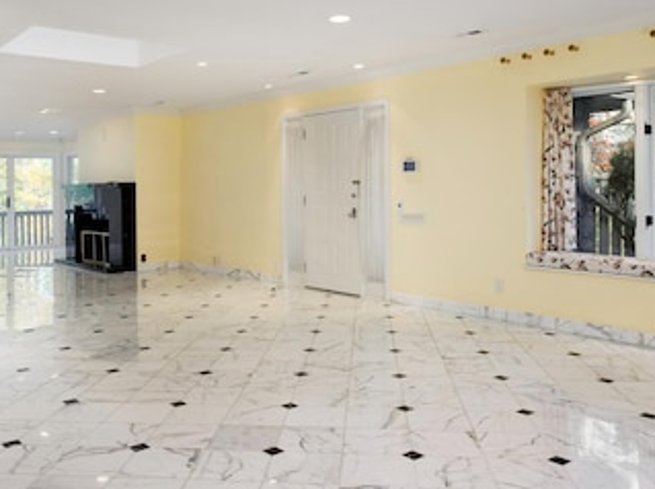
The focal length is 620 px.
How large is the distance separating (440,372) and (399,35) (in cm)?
302

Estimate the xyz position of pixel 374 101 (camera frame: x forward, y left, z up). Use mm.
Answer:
(7481, -562, 1760)

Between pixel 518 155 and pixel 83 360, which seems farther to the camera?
pixel 518 155

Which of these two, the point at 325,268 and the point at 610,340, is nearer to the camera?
the point at 610,340

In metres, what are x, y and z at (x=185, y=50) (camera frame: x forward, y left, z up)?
(6.09, 1.45, 1.99)

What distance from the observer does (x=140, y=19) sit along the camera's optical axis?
4844mm

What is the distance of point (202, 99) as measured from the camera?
9.39 m

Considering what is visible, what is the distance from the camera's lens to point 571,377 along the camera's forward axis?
185 inches

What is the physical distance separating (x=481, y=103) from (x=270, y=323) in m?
3.17

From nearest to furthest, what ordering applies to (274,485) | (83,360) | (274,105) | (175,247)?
(274,485) → (83,360) → (274,105) → (175,247)

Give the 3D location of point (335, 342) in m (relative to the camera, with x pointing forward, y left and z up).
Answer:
(5.75, -0.06, -0.87)

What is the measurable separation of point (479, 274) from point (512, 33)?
243 cm

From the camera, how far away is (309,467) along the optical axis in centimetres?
325

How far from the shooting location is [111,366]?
4.97m

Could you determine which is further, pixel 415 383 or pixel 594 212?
pixel 594 212

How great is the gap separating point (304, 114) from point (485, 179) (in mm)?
2943

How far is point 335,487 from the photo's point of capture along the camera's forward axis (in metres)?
3.04

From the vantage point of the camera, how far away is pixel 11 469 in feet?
10.4

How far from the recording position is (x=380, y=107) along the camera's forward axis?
7.43 m

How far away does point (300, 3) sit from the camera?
4.54 meters

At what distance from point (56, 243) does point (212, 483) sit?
13.5m

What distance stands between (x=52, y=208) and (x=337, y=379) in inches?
497

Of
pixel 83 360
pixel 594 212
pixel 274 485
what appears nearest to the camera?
pixel 274 485
